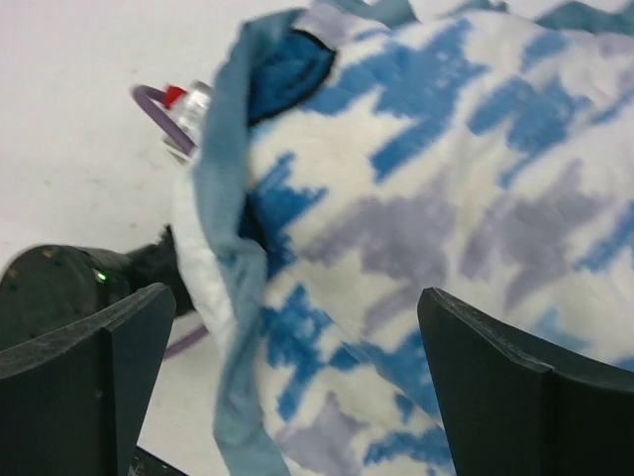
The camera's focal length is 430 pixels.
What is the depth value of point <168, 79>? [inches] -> about 20.0 inches
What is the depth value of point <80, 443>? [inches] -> about 3.4 inches
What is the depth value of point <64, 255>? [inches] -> about 8.2 inches
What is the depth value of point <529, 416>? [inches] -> about 3.1 inches
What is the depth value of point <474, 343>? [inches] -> about 4.0 inches
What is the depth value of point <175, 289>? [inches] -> about 10.7 inches
